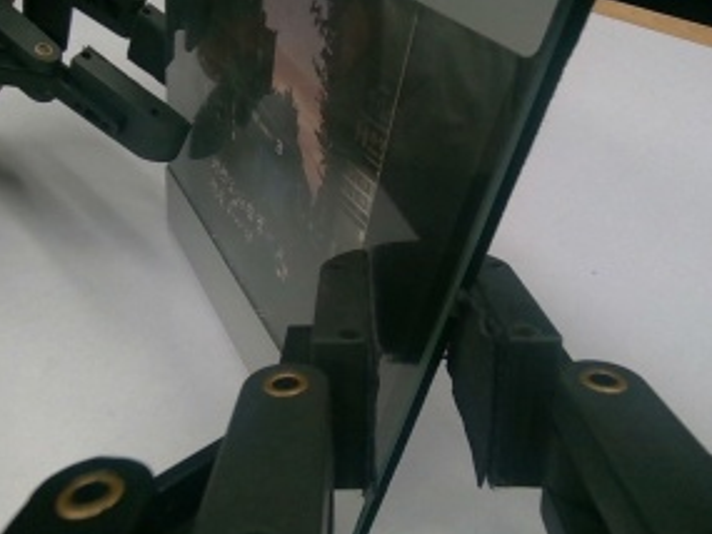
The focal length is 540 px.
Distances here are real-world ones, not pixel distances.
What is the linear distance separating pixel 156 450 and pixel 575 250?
172 mm

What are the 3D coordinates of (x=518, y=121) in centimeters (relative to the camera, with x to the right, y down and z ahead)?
(1.9, -1.7, 6.2)

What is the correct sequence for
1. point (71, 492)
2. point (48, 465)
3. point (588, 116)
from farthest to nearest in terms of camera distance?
point (588, 116) > point (48, 465) > point (71, 492)

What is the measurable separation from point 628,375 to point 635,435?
0.012 meters

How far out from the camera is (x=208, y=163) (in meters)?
0.176

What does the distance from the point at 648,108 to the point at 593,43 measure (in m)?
0.084

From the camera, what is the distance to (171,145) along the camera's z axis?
7.29 inches

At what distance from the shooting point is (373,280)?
0.302 ft

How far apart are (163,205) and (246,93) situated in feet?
0.387

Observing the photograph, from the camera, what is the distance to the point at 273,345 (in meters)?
0.156

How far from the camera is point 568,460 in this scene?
6.9 centimetres

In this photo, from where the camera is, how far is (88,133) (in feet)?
0.920

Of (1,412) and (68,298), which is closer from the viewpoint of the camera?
(1,412)

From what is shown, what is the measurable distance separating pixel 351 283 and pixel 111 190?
0.640ft

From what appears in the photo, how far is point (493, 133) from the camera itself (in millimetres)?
65

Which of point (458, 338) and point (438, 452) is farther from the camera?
point (438, 452)

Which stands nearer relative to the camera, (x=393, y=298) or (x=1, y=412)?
(x=393, y=298)

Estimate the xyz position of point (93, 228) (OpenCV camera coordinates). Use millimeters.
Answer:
(-110, -16, 228)

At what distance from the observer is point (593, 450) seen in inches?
2.34

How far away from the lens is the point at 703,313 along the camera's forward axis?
0.650 feet

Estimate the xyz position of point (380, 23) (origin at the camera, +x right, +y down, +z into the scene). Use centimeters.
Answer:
(0.4, -3.5, 7.8)

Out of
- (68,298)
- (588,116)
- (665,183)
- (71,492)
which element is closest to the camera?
(71,492)

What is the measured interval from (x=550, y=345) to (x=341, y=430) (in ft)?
0.102
